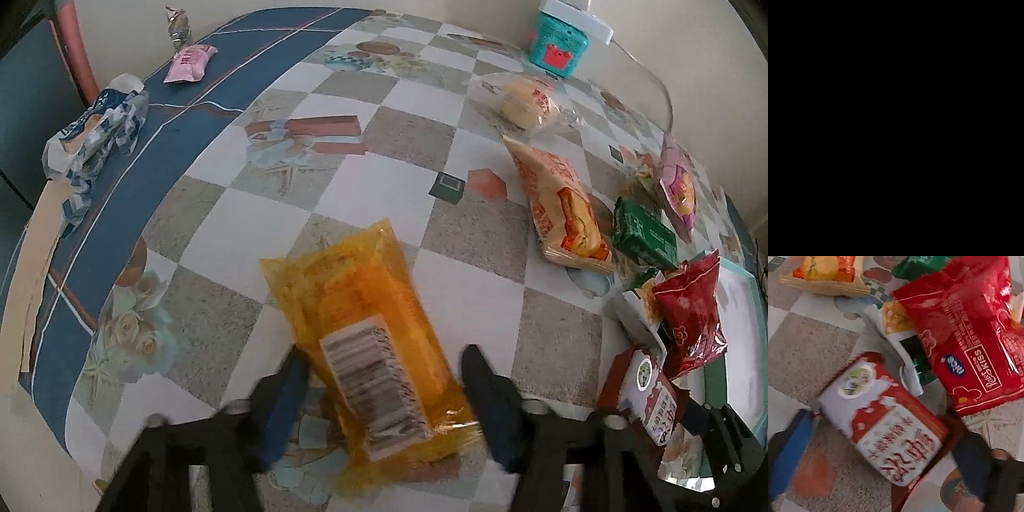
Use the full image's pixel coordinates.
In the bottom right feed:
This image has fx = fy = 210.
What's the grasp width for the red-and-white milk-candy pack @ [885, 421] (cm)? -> About 3.8 cm.
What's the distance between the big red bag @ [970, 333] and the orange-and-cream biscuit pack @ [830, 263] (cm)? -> Somewhere around 10.7 cm.
